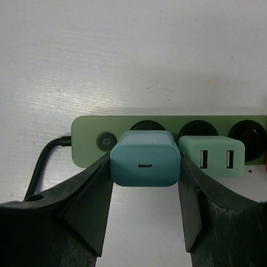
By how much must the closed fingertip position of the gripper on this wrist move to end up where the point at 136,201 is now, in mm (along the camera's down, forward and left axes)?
(51, 71, 6)

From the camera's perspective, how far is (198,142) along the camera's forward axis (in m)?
0.145

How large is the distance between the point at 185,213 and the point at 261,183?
0.501ft

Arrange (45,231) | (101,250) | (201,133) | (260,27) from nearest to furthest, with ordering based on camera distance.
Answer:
(45,231)
(101,250)
(201,133)
(260,27)

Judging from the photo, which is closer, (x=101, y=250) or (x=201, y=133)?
(x=101, y=250)

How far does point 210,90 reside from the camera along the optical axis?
0.213 meters

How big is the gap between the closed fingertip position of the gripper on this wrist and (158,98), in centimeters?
8.6

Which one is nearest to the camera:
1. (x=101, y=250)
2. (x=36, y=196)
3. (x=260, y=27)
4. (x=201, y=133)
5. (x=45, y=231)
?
(x=45, y=231)

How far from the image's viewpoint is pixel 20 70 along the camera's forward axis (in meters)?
0.218

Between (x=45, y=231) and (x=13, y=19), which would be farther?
(x=13, y=19)

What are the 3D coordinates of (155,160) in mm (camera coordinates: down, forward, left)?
(16, 131, -13)

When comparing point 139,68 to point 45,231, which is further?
point 139,68

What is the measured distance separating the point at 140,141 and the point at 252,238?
10.2 cm

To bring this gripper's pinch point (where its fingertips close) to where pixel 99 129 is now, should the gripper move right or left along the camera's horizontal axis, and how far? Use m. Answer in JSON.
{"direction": "left", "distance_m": 0.037}

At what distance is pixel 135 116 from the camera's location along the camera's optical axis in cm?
18.9

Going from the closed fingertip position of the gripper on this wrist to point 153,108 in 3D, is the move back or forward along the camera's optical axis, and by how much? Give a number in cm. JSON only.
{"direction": "forward", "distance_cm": 6.6}

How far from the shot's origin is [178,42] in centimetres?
21.2

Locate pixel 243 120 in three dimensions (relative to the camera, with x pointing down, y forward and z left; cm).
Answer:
(-1.2, 18.6, -9.8)

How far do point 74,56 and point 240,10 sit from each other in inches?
6.75

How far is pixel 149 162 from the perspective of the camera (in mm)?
131

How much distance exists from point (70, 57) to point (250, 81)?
0.591ft

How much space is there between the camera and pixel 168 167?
0.428 feet

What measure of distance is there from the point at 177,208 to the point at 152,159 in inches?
4.41

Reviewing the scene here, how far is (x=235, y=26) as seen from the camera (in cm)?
20.9

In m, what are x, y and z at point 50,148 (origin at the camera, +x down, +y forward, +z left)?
(0.014, 0.219, 0.080)

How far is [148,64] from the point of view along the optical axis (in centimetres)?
21.4
